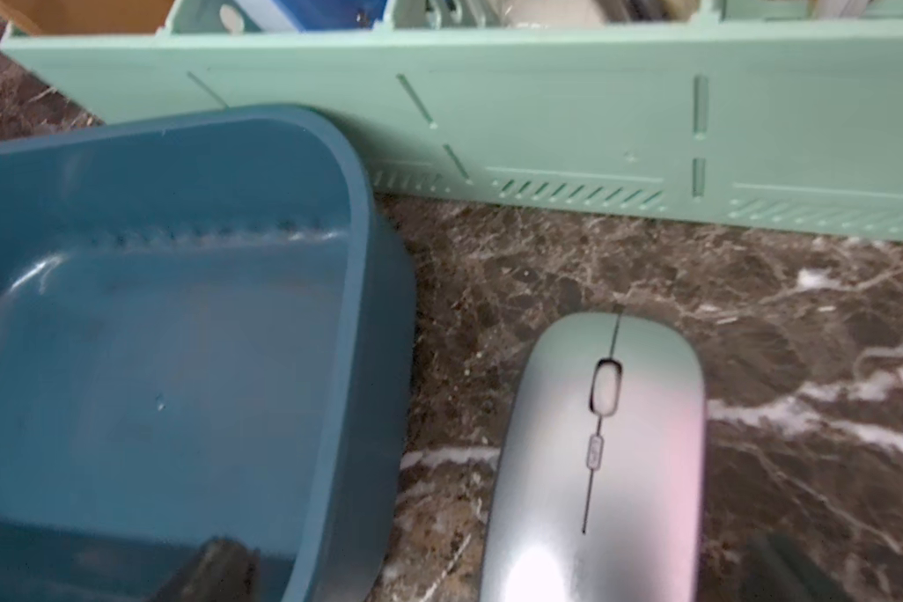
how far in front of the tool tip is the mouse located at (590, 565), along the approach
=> approx. 4.0 centimetres
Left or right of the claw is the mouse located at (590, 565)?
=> right
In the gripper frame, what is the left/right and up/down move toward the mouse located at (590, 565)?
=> right by 2.6 centimetres, down by 5.3 centimetres
